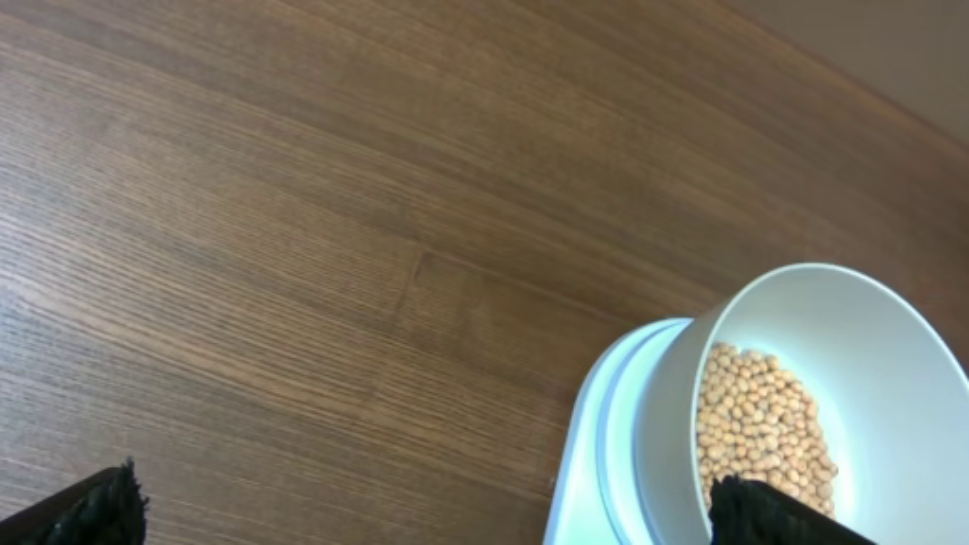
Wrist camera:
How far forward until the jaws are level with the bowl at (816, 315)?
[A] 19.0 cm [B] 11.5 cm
[A] 19.0 cm
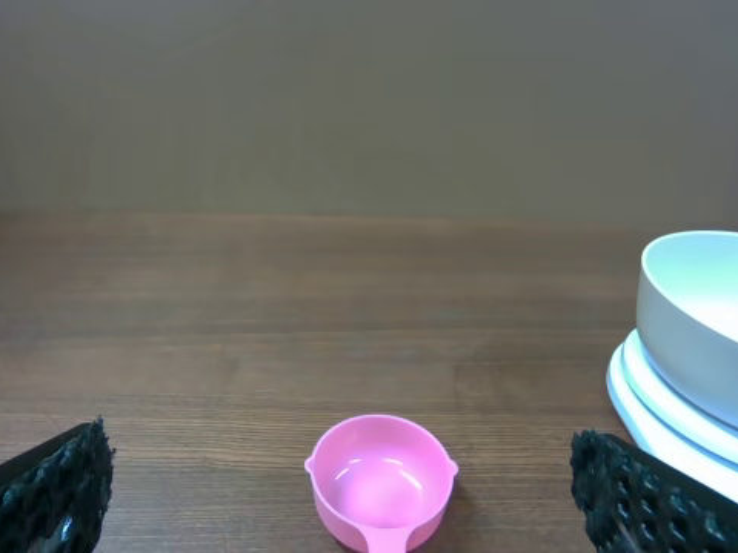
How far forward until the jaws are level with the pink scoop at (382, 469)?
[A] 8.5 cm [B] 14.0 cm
[B] 14.0 cm
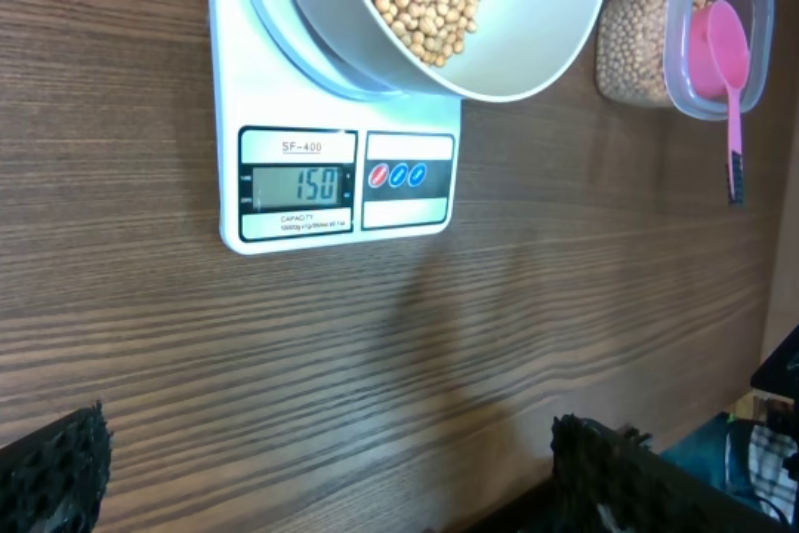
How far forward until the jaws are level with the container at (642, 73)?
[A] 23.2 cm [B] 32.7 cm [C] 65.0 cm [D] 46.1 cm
[B] 32.7 cm
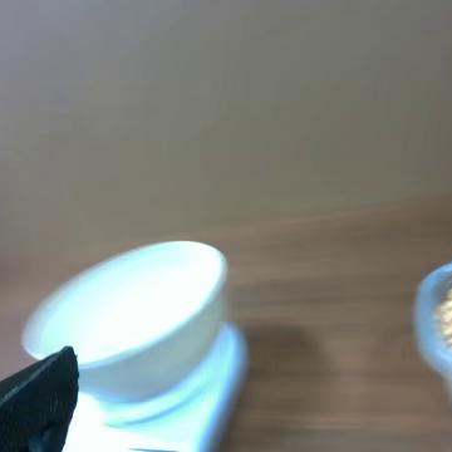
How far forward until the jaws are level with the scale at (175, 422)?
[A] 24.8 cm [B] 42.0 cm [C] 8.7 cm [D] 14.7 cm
[D] 14.7 cm
